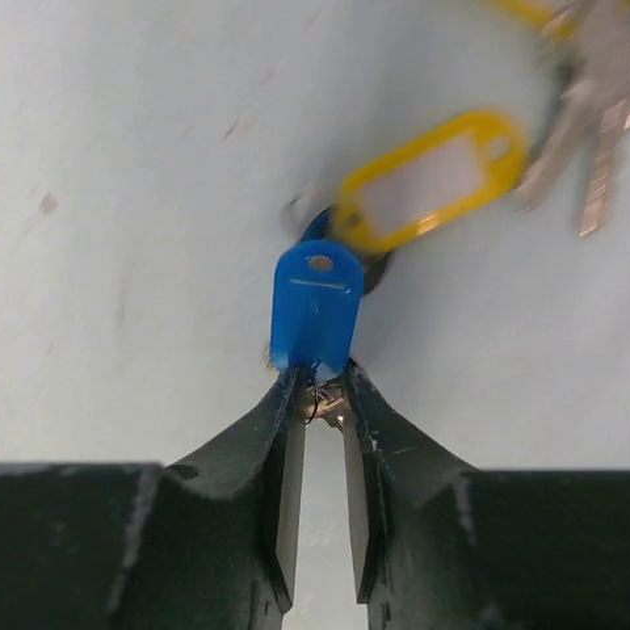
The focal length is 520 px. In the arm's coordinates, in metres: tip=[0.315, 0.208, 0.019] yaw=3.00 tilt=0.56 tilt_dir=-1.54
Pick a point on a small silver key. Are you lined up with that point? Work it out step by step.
Small silver key: pixel (629, 51)
Going straight down, the gripper lands at: (323, 376)
Error right in the image: about 0.070 m
Error up in the image: about 0.083 m
Image right, in the arm's axes = (cos(yaw), sin(yaw)) = (cos(3.00), sin(3.00)) = (-0.990, 0.141)
Image up, in the arm's axes = (-sin(yaw), cos(yaw)) = (-0.141, -0.990)
Move = error right * image right + error up * image up = 0.070 * (-0.990, 0.141) + 0.083 * (-0.141, -0.990) = (-0.081, -0.072) m
Goal = tip + move = (0.315, 0.208) + (-0.081, -0.072) = (0.234, 0.136) m
Distance to move = sqrt((-0.081)^2 + (-0.072)^2) = 0.108 m
Lined up (within 0.02 m)? 0.108 >= 0.02, so no
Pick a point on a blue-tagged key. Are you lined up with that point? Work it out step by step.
Blue-tagged key: pixel (316, 295)
Going straight down, the gripper lands at: (323, 376)
Error right in the image: about 0.001 m
Error up in the image: about 0.027 m
Image right, in the arm's axes = (cos(yaw), sin(yaw)) = (cos(3.00), sin(3.00)) = (-0.990, 0.141)
Image up, in the arm's axes = (-sin(yaw), cos(yaw)) = (-0.141, -0.990)
Move = error right * image right + error up * image up = 0.001 * (-0.990, 0.141) + 0.027 * (-0.141, -0.990) = (-0.005, -0.027) m
Goal = tip + move = (0.315, 0.208) + (-0.005, -0.027) = (0.310, 0.181) m
Distance to move = sqrt((-0.005)^2 + (-0.027)^2) = 0.027 m
Lined up (within 0.02 m)? 0.027 >= 0.02, so no
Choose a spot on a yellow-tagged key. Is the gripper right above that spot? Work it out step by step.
Yellow-tagged key: pixel (460, 167)
Going straight down, the gripper lands at: (323, 376)
Error right in the image: about 0.035 m
Error up in the image: about 0.059 m
Image right, in the arm's axes = (cos(yaw), sin(yaw)) = (cos(3.00), sin(3.00)) = (-0.990, 0.141)
Image up, in the arm's axes = (-sin(yaw), cos(yaw)) = (-0.141, -0.990)
Move = error right * image right + error up * image up = 0.035 * (-0.990, 0.141) + 0.059 * (-0.141, -0.990) = (-0.043, -0.053) m
Goal = tip + move = (0.315, 0.208) + (-0.043, -0.053) = (0.272, 0.155) m
Distance to move = sqrt((-0.043)^2 + (-0.053)^2) = 0.068 m
Lined up (within 0.02 m)? 0.068 >= 0.02, so no
